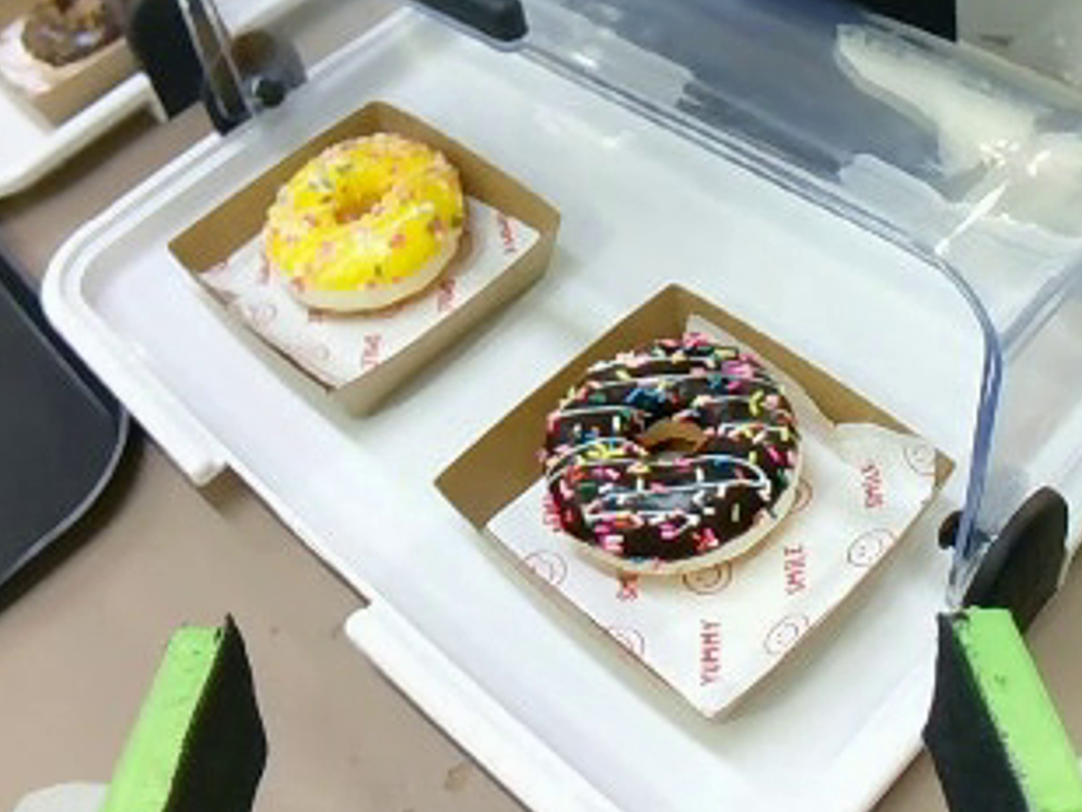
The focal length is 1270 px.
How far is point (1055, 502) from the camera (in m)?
0.38
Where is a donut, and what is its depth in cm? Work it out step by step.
Position in the image: (667, 456)
Opposite edges: (544, 455), (796, 455)
Size in pixels = 796 - 544 = 252 px
True size ≈ 9.0 cm
Distance = focal length × true size / size in pixels = 1270 × 9.0 / 252 = 45.4 cm
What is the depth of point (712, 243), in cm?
56.5
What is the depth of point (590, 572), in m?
0.44
